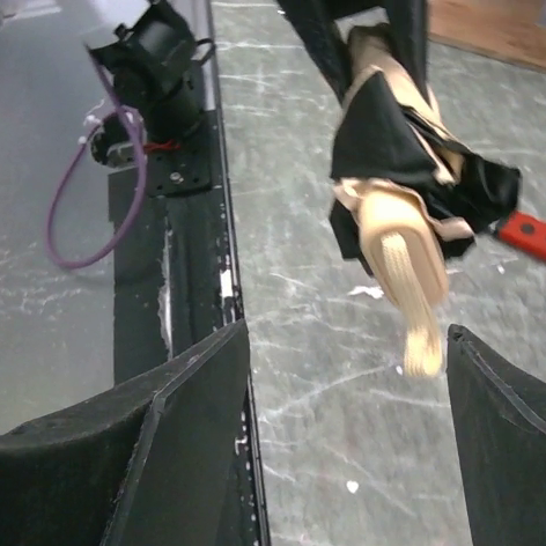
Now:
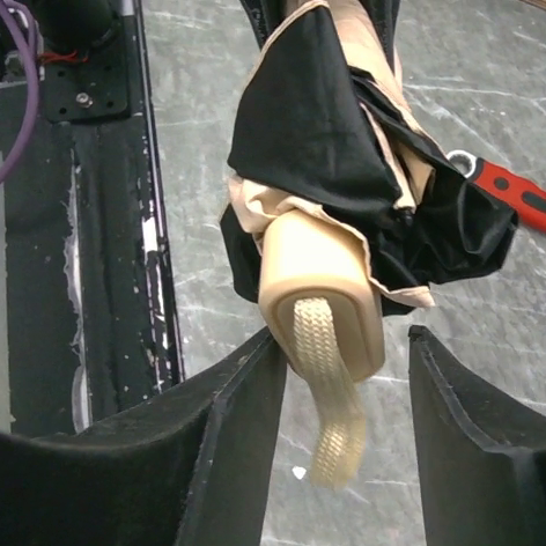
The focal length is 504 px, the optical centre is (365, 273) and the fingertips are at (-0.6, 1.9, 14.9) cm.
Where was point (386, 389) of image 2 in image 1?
[429, 413]
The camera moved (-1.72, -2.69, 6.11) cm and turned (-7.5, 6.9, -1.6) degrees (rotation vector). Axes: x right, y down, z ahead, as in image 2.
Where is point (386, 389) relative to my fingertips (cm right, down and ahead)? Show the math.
In image 1: (429, 413)
Lens distortion: small
With the camera's turn undone = (429, 413) rotated by (7.5, -6.9, 1.6) degrees = (364, 344)
Disparity in y = 344 - 389 = -45 px
Pixels from centre = 344 - 273 = 71 px
Depth = (focal length * move down - pixels from centre * move ahead) / disparity = (504 * (-2.69) - 71 * 6.11) / (-45) = (-1355.76 - 433.81) / (-45) = -1789.57 / (-45) = 39.8 cm
Right of the camera = (x - centre x) * depth / focal length = (386 - 365) * 39.8 / 504 = 1.7 cm
Down from the camera = (y - centre y) * depth / focal length = (389 - 273) * 39.8 / 504 = 9.2 cm
From the fingertips = (right, down, depth) - fingertips = (1.7, 9.2, 39.8) - (-0.6, 1.9, 14.9) = (2.3, 7.3, 24.9) cm
Between the fingers? no
